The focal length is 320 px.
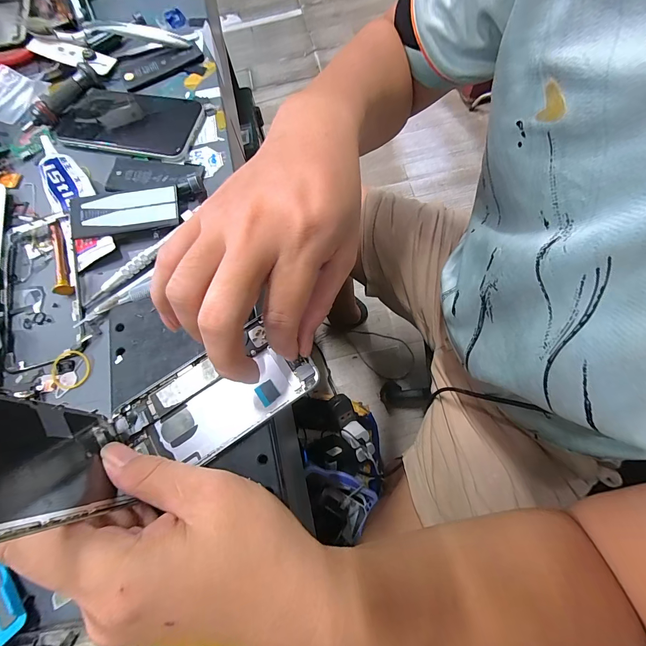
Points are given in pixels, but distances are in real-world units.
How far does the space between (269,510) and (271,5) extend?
234.5 centimetres

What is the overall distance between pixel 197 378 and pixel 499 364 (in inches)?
10.93

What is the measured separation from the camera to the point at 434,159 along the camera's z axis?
117.0 centimetres

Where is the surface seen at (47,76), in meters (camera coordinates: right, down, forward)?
(-0.320, -0.286, 0.366)

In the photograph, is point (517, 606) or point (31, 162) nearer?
point (517, 606)

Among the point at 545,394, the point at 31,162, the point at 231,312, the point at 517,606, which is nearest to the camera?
the point at 231,312

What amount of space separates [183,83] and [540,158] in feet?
1.225

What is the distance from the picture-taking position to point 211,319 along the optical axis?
145 millimetres

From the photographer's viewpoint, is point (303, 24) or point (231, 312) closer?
point (231, 312)

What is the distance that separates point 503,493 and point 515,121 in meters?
0.382

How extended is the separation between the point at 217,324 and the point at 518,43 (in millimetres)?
280

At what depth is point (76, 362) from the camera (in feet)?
0.838

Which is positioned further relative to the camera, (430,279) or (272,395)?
(430,279)

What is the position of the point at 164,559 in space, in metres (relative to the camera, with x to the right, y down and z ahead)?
(-0.067, 0.100, 0.133)

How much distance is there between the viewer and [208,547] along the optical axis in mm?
142

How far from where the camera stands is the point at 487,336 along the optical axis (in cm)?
33.7

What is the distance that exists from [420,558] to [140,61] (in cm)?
56.6

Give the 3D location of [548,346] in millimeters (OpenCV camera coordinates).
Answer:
(178, 19, 253)

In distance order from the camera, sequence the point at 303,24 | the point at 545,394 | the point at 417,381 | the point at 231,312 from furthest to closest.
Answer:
the point at 303,24, the point at 417,381, the point at 545,394, the point at 231,312

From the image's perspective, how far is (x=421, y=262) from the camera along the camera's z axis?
50.4cm

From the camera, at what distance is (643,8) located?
16.3cm

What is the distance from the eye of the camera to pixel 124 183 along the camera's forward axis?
311 millimetres

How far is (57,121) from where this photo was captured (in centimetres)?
34.7
